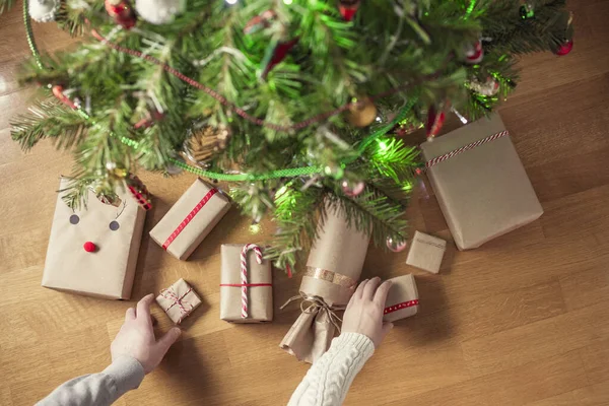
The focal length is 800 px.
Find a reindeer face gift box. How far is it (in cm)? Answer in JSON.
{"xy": [94, 247], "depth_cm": 159.3}
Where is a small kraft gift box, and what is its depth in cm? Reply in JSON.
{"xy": [480, 182], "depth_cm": 156.9}
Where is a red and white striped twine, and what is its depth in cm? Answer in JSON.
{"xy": [465, 148], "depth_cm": 156.3}
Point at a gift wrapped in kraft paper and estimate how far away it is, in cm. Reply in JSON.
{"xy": [325, 286], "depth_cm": 156.2}
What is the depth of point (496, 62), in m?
1.262
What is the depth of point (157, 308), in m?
1.665
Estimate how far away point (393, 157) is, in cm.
135.5
